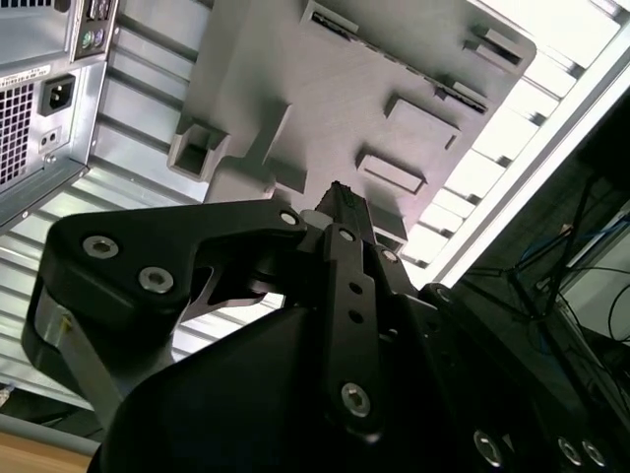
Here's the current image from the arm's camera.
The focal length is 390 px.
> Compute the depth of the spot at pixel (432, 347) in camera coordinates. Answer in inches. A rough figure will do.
3 inches
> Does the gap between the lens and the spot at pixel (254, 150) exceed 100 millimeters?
Yes
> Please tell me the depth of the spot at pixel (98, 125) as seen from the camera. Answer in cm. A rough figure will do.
32 centimeters
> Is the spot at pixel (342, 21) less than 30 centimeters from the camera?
Yes
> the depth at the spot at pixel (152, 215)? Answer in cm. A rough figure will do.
9 centimeters
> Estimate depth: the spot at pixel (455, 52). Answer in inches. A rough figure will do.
11 inches
